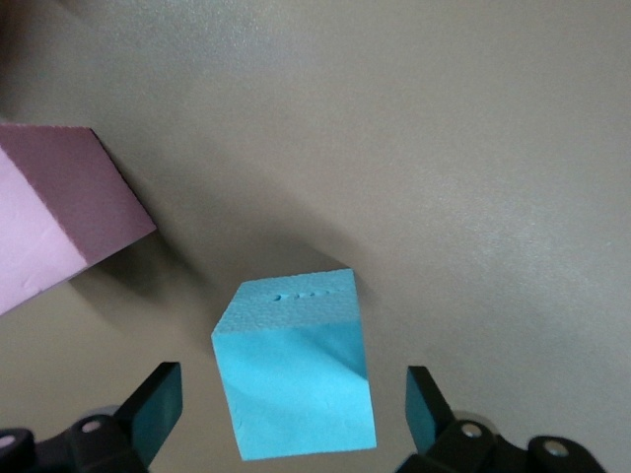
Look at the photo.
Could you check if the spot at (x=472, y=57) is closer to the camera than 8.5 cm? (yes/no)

No

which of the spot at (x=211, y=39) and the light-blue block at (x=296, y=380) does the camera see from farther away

The spot at (x=211, y=39)

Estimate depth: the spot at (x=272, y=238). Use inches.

7.8 in

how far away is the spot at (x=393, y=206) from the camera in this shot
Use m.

0.192 m

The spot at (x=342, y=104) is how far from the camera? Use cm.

18.0 cm

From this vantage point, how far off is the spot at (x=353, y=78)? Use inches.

7.0 in

